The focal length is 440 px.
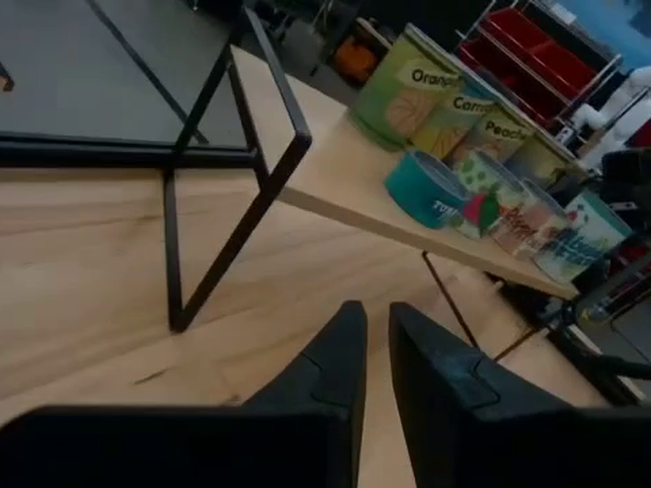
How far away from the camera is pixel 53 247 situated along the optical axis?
0.314m

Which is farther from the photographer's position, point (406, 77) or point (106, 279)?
point (406, 77)

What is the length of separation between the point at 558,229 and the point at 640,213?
0.199 metres

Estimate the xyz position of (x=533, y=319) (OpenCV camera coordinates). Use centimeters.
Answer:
(35.6, 12.9, 73.3)

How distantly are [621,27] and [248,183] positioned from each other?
3.871 m

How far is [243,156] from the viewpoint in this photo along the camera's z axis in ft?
1.760

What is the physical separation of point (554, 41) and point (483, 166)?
11.765ft

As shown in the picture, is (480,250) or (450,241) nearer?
(450,241)

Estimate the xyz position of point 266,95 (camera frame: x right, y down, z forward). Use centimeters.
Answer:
(-4.6, -11.6, 34.4)

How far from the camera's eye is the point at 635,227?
53.6 cm

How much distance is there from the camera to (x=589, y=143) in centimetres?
219.4

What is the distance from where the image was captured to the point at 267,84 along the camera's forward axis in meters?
0.364

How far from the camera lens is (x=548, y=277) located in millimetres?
449

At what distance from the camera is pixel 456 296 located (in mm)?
642

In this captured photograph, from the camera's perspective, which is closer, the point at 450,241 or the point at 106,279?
the point at 106,279

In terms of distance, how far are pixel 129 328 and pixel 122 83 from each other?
226.6 cm

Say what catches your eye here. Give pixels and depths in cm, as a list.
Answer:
- shelf (339, 168): 32.6 cm

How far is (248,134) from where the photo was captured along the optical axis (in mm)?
293
